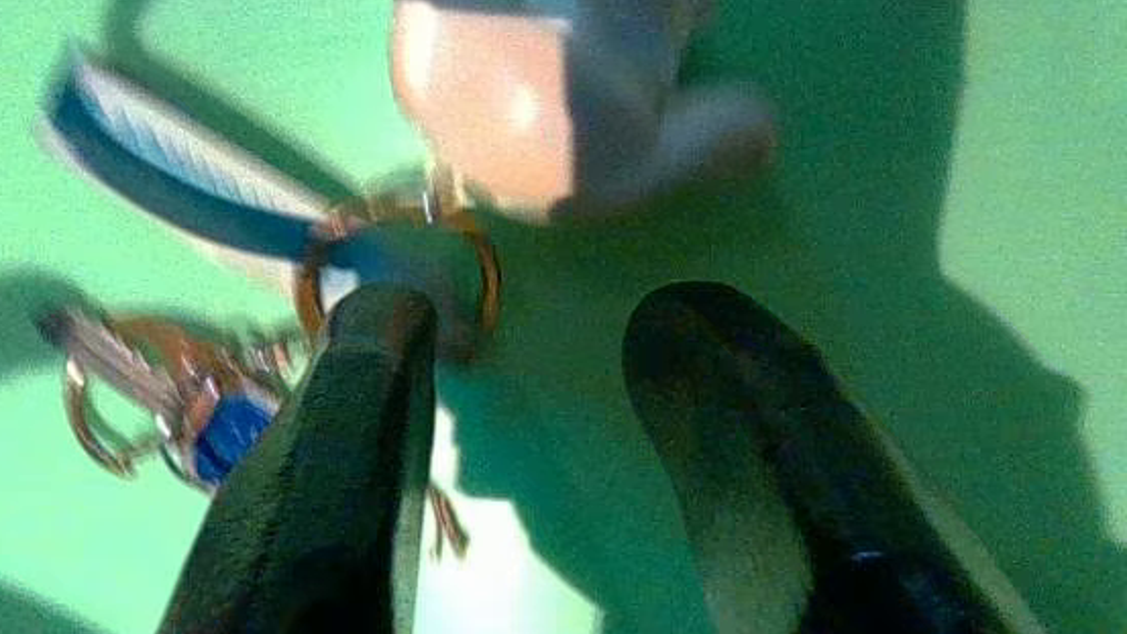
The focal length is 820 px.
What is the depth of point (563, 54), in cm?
8.9
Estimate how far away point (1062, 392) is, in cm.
11.6
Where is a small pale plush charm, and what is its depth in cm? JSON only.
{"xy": [549, 102], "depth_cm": 9.1}
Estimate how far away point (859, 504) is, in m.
0.06
